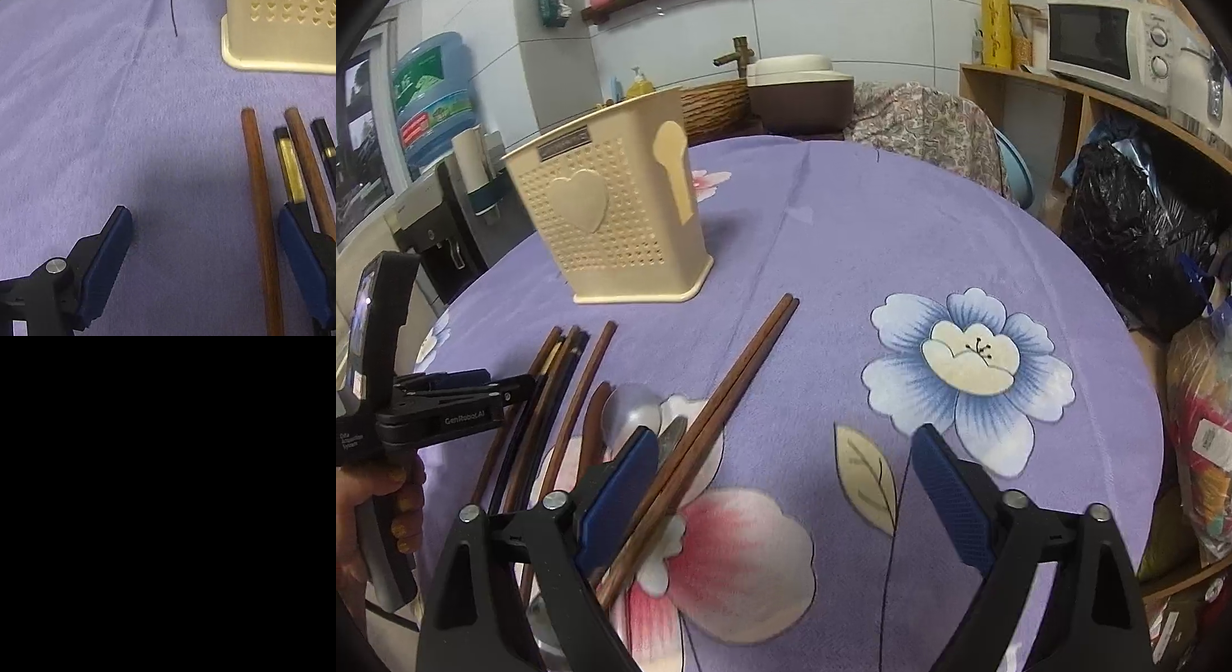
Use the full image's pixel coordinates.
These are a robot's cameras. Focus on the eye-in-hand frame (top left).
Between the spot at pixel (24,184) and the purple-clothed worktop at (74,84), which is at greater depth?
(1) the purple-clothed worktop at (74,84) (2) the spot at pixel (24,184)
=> 1
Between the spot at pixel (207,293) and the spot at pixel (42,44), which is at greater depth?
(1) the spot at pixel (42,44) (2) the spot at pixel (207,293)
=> 1
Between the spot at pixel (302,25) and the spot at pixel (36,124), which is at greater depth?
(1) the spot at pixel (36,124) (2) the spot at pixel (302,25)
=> 1
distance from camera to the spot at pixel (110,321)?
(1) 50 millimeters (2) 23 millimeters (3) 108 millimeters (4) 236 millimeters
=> 3
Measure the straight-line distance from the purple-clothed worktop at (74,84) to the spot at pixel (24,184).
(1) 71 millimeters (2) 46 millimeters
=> 1
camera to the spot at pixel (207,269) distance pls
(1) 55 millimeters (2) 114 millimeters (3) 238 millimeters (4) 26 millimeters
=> 2
